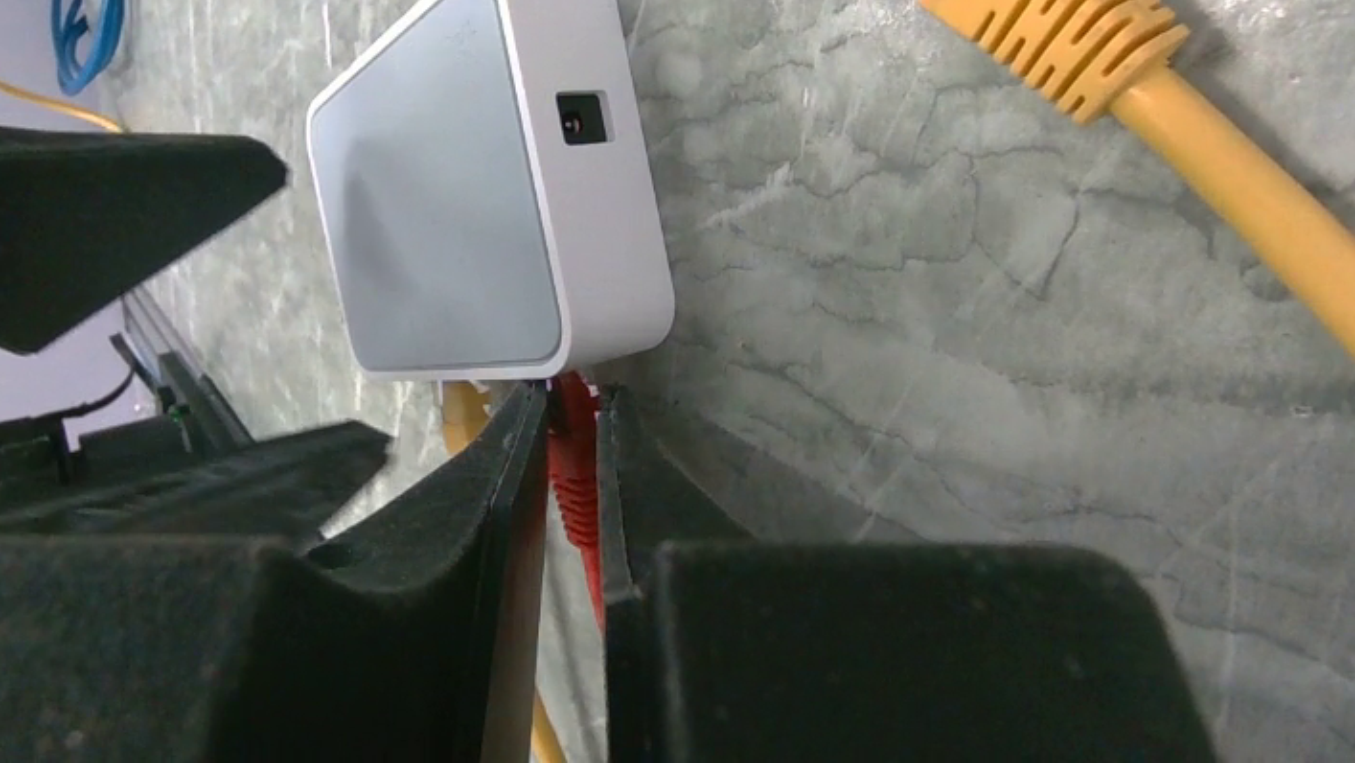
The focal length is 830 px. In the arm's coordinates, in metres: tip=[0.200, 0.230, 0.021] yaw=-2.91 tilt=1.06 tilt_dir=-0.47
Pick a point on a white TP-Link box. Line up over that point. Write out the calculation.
White TP-Link box: pixel (476, 131)
Going straight down, the gripper lands at: (630, 388)
Gap right in the image ≈ -0.011 m
Gap up in the image ≈ 0.048 m
Image right, in the arm's axes = (cos(yaw), sin(yaw)) = (cos(-2.91), sin(-2.91)) = (-0.973, -0.230)
Image up, in the arm's axes = (-sin(yaw), cos(yaw)) = (0.230, -0.973)
Move = gap right × image right + gap up × image up = -0.011 × (-0.973, -0.230) + 0.048 × (0.230, -0.973) = (0.022, -0.044) m
New position = tip + move = (0.200, 0.230) + (0.022, -0.044) = (0.222, 0.186) m
Distance to move = √(0.022² + (-0.044)²) = 0.049 m
Lined up to begin with (within 0.02 m)? 0.049 ≥ 0.02, so no
